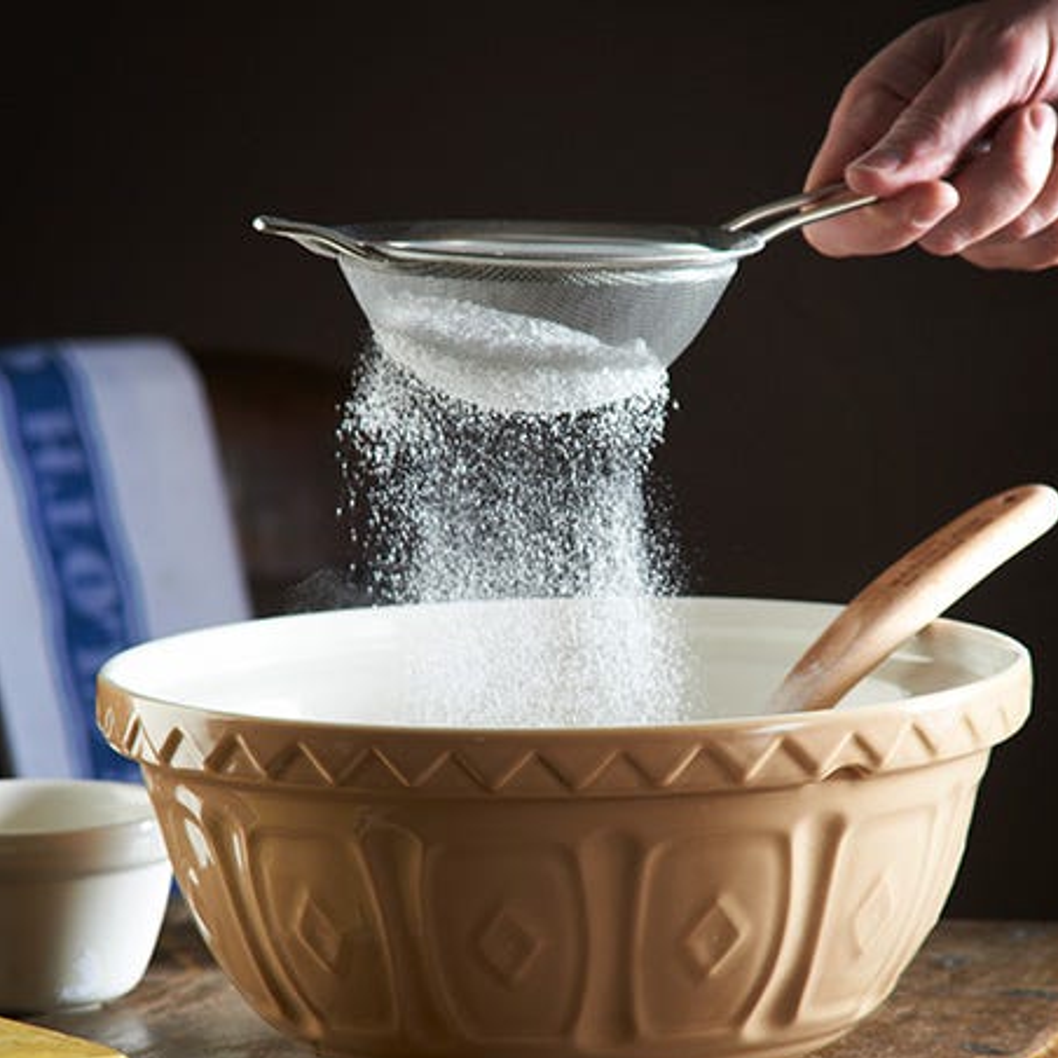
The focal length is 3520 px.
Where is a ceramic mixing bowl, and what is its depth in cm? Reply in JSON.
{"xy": [562, 850], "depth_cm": 100.1}
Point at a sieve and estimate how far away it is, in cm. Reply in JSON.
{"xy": [548, 296], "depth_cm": 117.9}
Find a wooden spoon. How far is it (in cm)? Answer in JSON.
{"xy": [916, 593], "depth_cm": 109.2}
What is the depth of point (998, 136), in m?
1.233
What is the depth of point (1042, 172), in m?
1.232
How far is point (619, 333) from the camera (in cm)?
120.1
